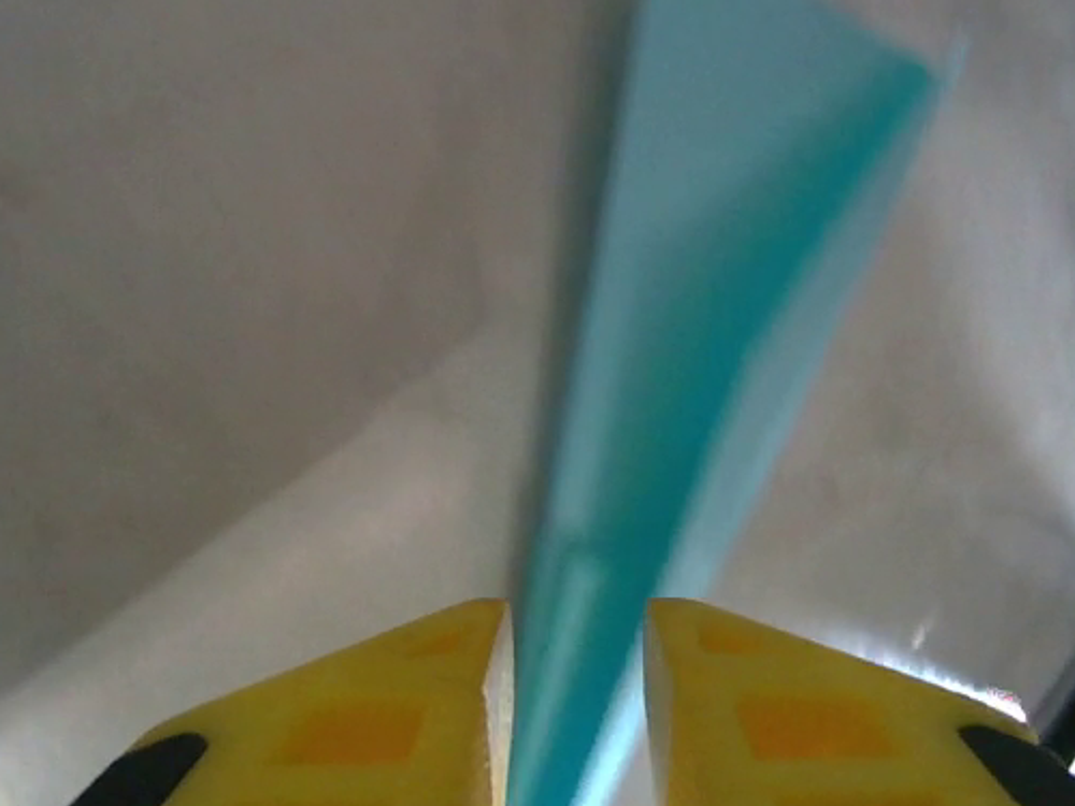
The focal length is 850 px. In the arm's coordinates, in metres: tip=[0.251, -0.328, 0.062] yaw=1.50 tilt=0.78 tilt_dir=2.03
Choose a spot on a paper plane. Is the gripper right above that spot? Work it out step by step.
Paper plane: pixel (734, 282)
Spot straight below the gripper: (391, 546)
Error right in the image ≈ 0.075 m
Error up in the image ≈ 0.037 m
Image right, in the arm's axes = (cos(yaw), sin(yaw)) = (cos(1.50), sin(1.50)) = (0.071, 0.997)
Image up, in the arm's axes = (-sin(yaw), cos(yaw)) = (-0.997, 0.071)
Move = error right * image right + error up * image up = 0.075 * (0.071, 0.997) + 0.037 * (-0.997, 0.071) = (-0.032, 0.077) m
New position = tip + move = (0.251, -0.328) + (-0.032, 0.077) = (0.219, -0.251) m
Length of the move = sqrt((-0.032)^2 + 0.077^2) = 0.083 m
Lined up (within 0.02 m)? 0.083 >= 0.02, so no
